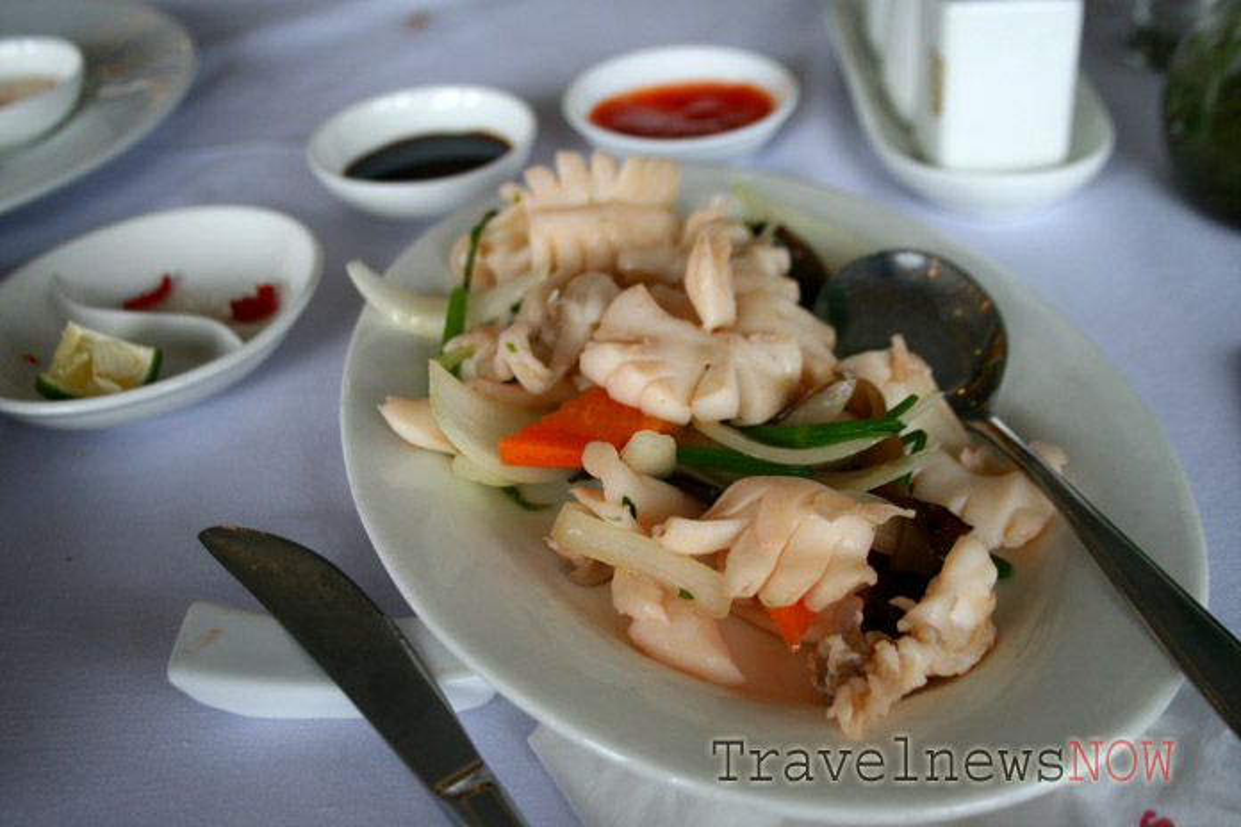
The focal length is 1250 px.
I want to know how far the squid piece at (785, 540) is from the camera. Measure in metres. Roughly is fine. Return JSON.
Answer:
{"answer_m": 0.29}
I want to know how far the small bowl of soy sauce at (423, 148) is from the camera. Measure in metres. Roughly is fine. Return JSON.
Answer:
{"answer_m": 0.51}
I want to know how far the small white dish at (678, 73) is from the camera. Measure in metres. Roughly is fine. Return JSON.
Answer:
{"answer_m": 0.55}
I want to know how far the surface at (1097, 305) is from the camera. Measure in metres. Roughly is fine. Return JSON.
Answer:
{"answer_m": 0.42}
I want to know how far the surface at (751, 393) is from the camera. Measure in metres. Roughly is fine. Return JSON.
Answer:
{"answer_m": 0.33}
